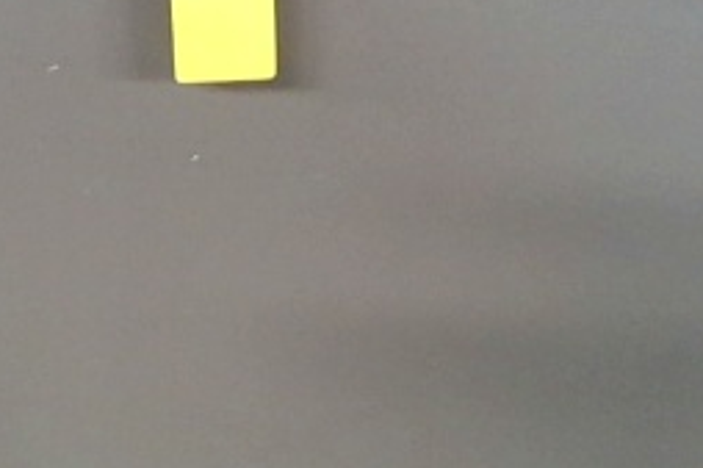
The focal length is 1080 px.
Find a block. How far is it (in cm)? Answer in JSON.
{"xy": [222, 31], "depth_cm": 51.5}
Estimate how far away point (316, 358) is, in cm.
60.3
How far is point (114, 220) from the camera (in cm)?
58.9
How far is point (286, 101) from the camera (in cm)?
57.5
